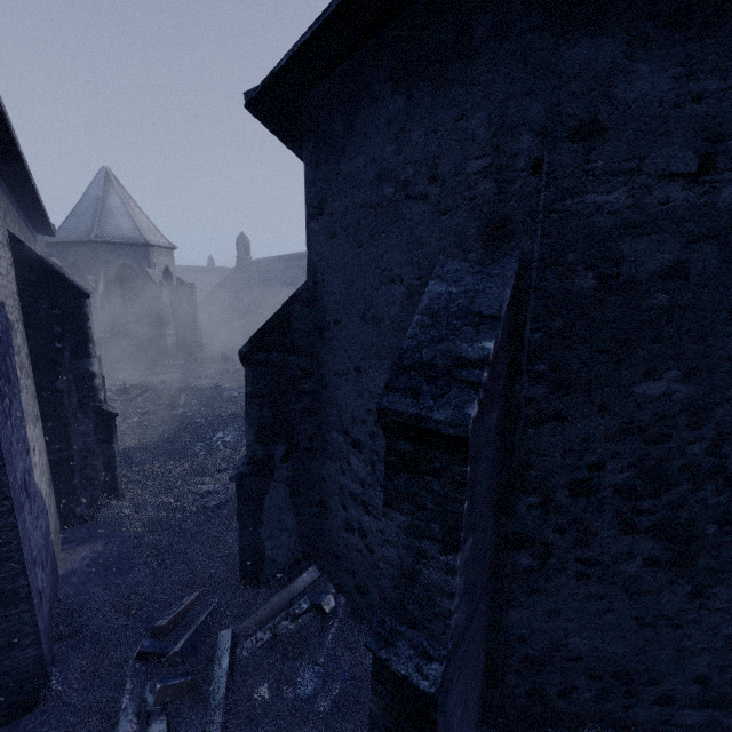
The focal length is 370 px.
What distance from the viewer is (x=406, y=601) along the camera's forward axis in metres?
2.79

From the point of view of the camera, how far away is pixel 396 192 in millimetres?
3668

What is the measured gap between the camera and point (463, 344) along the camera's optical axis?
262cm

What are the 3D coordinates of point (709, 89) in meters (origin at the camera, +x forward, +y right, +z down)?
(2.66, 2.50, -2.01)

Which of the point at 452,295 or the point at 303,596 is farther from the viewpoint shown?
the point at 303,596

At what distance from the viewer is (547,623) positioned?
3.62 metres

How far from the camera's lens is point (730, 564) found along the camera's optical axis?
340cm

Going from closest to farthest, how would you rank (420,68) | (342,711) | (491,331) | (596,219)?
(491,331), (596,219), (420,68), (342,711)

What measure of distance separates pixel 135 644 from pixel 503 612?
4.70 m

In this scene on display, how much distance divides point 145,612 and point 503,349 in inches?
260

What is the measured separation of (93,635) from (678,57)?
336 inches

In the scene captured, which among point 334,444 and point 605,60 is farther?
point 334,444

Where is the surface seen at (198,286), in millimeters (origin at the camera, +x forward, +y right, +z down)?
(60594, -27741, -13160)

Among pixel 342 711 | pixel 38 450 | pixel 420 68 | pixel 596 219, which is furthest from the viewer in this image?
pixel 38 450

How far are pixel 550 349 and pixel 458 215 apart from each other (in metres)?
1.38

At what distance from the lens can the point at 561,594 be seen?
3.54m

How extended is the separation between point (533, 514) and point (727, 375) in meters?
1.99

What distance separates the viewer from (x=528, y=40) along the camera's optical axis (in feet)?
8.71

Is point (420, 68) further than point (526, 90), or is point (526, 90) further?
point (420, 68)

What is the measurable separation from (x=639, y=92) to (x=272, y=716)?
6774 mm

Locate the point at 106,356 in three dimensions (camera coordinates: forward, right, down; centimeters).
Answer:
(2088, -1478, -55)

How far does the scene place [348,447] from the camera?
16.2ft

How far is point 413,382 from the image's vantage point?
103 inches
